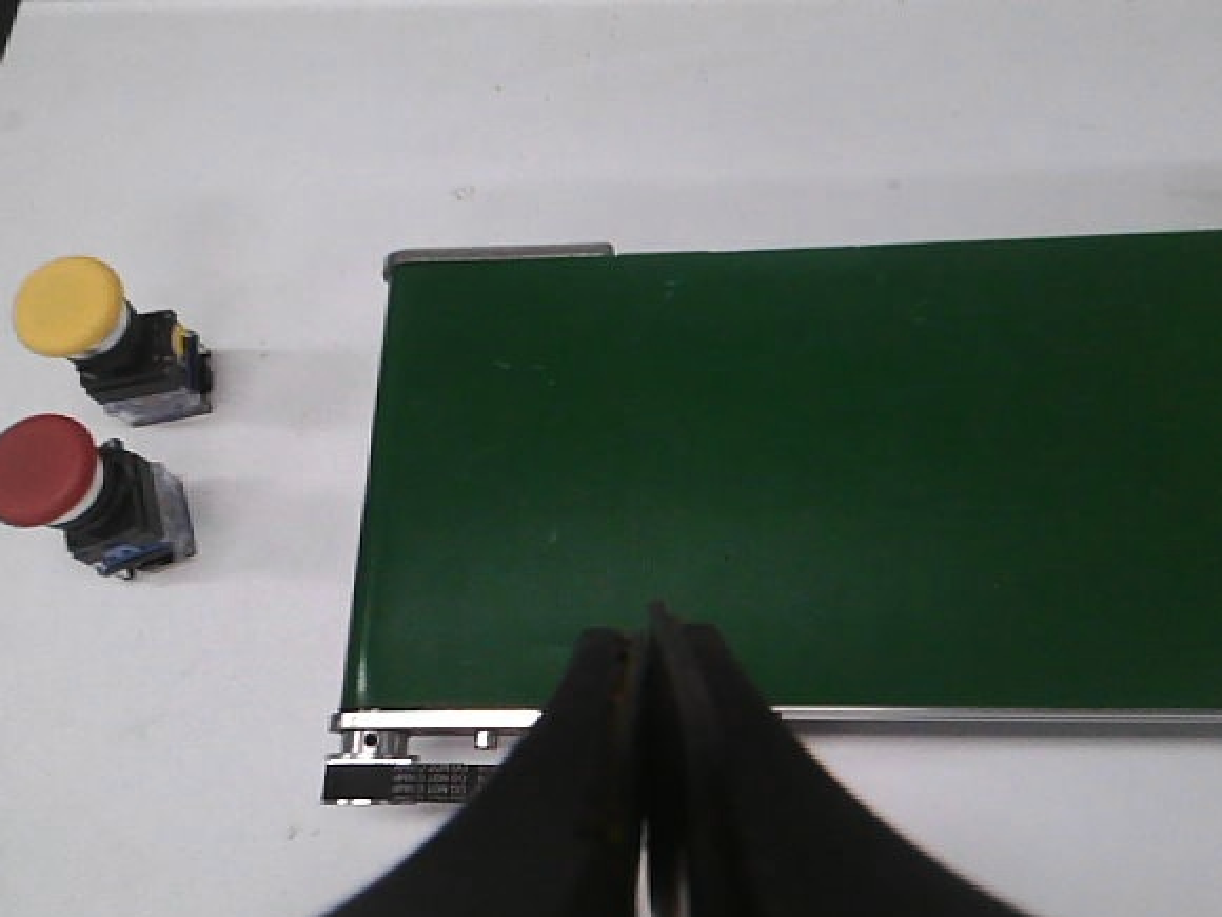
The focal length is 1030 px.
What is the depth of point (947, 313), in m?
0.328
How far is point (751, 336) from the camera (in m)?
0.332
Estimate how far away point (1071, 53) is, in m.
0.437
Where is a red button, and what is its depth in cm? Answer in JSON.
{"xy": [38, 469], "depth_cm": 33.0}
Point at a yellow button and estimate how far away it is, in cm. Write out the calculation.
Location: (72, 300)
Edge pixels: (15, 307), (123, 307)
Apparent size = 123 - 15 = 108 px
Real size ≈ 3.6 cm
Depth = focal length × real size / apparent size = 1030 × 3.6 / 108 = 34.3 cm
